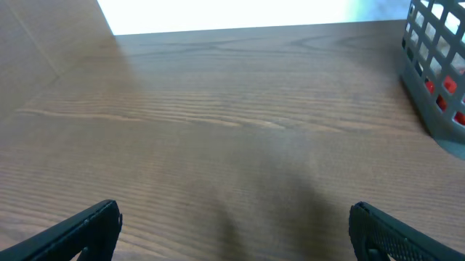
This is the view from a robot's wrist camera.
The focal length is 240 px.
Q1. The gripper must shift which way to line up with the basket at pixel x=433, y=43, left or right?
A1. right

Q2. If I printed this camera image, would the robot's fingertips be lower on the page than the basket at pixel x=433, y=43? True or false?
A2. true

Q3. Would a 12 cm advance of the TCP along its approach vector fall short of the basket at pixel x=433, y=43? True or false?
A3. true

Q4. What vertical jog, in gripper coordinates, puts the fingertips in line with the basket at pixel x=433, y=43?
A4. up 4.6 cm

